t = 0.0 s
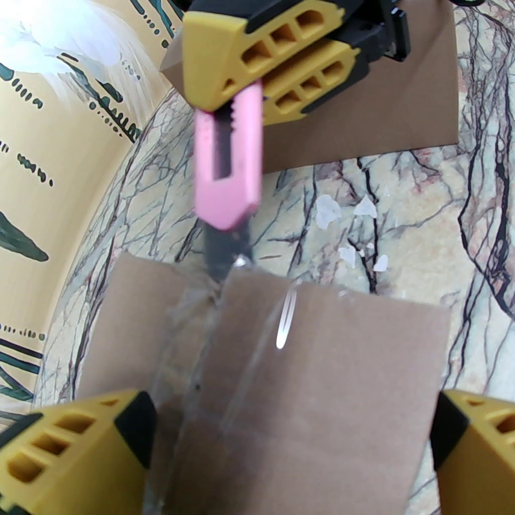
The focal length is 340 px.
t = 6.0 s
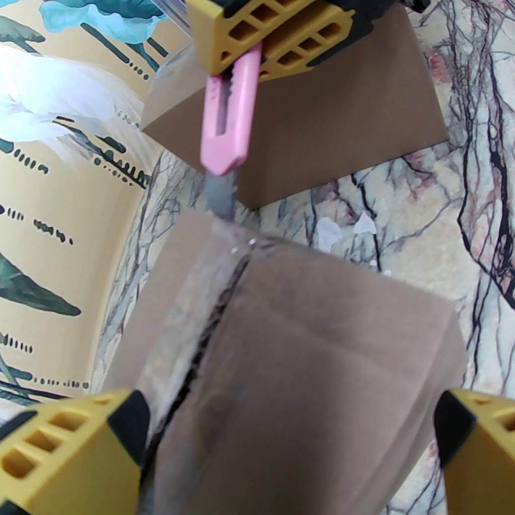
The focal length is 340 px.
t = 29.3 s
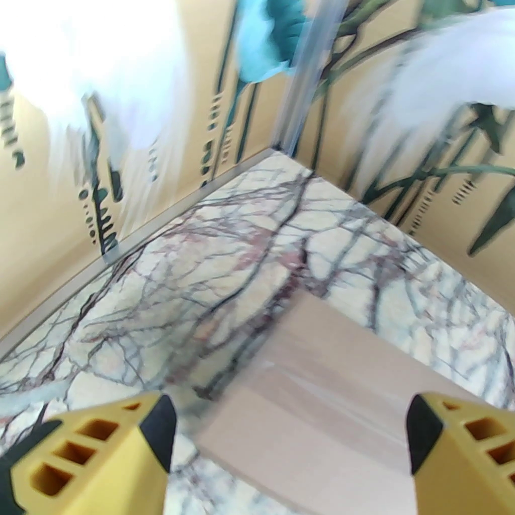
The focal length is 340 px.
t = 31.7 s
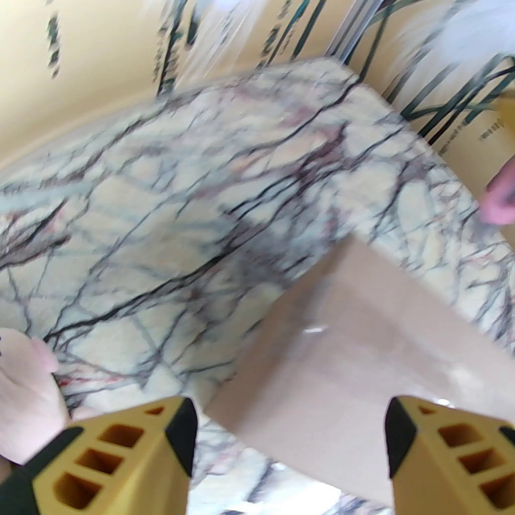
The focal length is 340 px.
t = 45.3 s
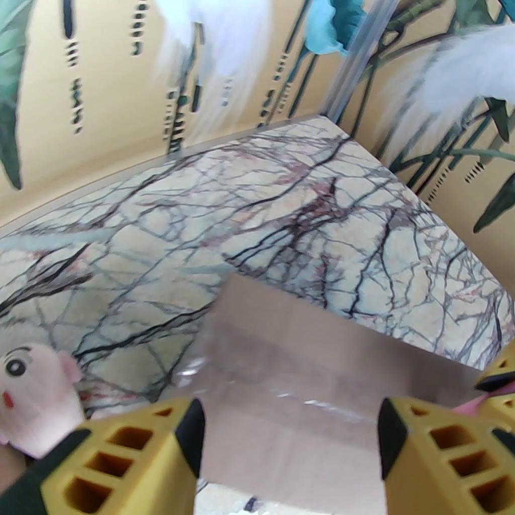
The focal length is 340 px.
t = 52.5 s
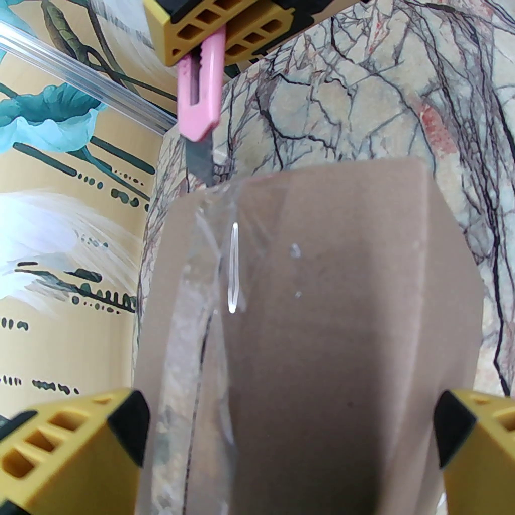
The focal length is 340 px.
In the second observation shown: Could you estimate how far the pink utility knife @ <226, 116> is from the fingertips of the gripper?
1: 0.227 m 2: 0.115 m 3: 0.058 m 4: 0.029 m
2: 0.115 m
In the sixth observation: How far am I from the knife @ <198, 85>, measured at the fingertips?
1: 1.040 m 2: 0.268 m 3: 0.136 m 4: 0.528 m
3: 0.136 m
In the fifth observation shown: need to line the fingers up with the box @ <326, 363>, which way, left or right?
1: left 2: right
2: right
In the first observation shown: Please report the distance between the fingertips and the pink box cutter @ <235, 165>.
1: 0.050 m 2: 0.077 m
2: 0.077 m
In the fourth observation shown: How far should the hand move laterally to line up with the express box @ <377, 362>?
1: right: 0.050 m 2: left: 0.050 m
1: right: 0.050 m
